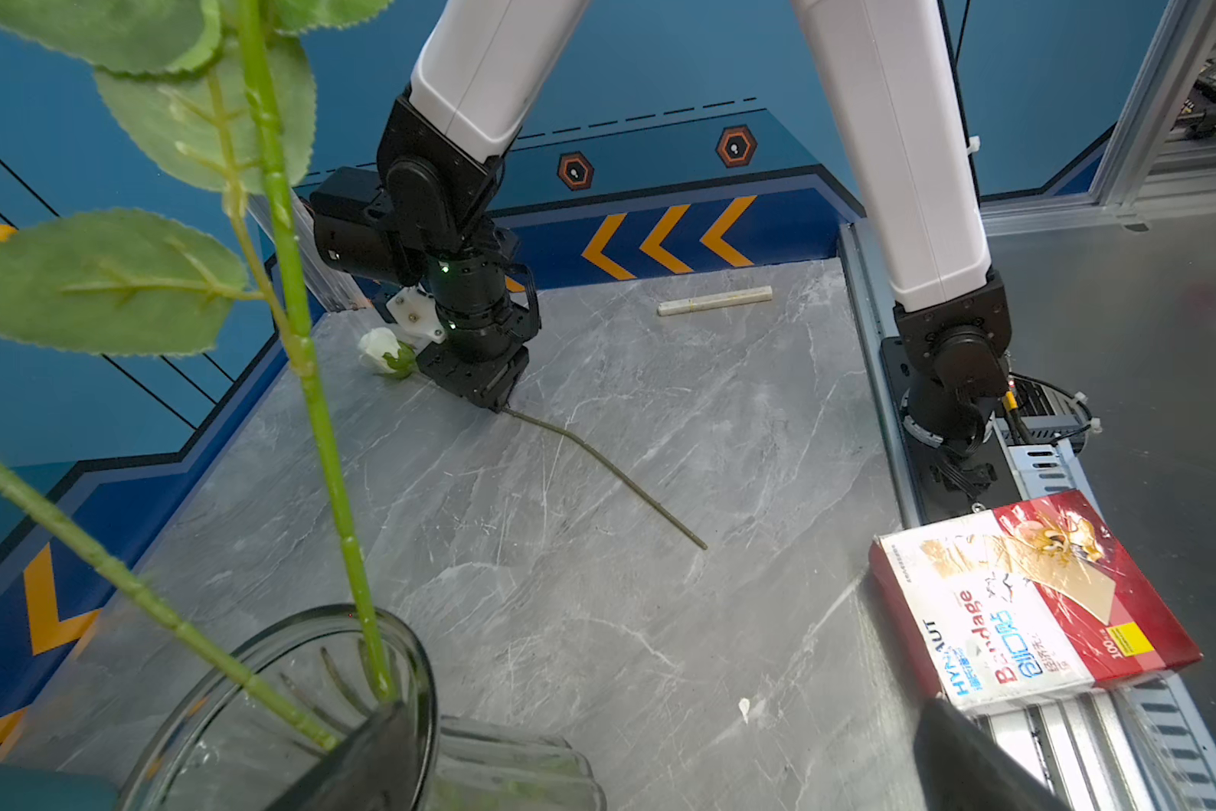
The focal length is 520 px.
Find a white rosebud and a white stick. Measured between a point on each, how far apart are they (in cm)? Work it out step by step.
White rosebud: at (380, 343), depth ~ 58.7 cm
White stick: at (753, 295), depth ~ 58.8 cm
Gap across the image ~ 42.7 cm
Depth gap = 58.8 - 58.7 = 0.1 cm
Total distance = sqrt(gap across the image**2 + depth gap**2) = sqrt(42.7**2 + 0.1**2) = 42.7 cm
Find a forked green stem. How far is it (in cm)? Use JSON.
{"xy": [268, 107], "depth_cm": 12.2}
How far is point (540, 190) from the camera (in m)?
0.654
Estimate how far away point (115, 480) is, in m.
0.522
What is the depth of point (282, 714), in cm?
17.7
